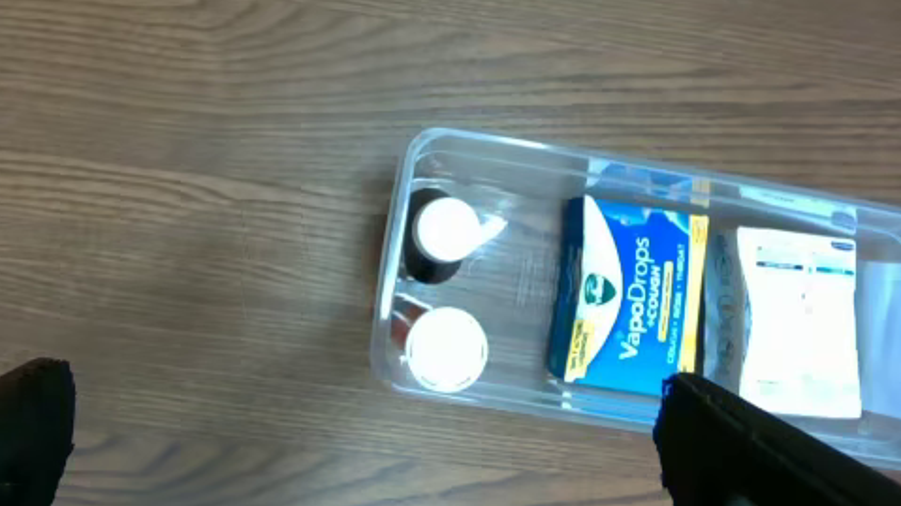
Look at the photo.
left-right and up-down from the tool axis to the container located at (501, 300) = 9.0 cm right and 17.3 cm down.
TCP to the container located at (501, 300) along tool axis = 25.0 cm.
